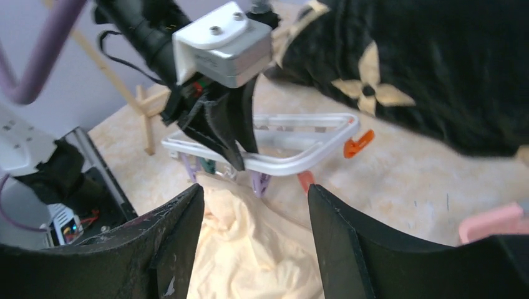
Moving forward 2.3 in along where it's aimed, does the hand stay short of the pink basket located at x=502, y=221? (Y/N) N
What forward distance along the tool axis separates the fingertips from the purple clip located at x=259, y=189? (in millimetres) 100 mm
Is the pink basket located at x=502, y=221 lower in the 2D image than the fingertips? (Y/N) Y
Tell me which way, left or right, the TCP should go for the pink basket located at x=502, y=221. right
